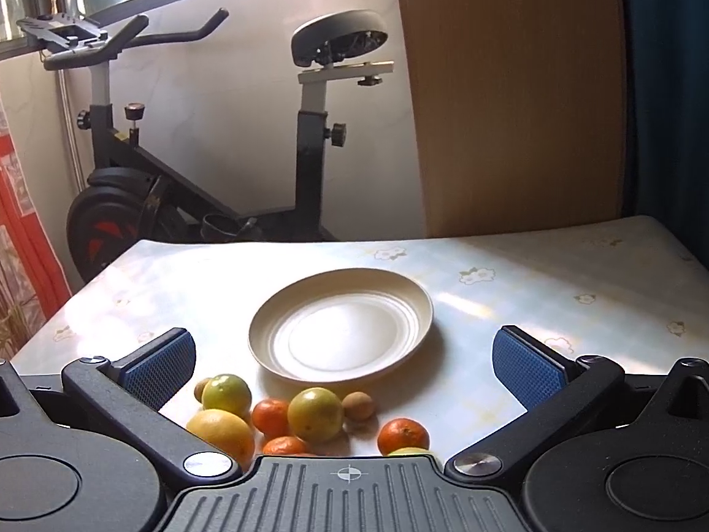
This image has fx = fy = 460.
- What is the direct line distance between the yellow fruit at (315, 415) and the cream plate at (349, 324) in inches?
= 6.3
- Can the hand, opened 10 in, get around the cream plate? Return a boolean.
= True
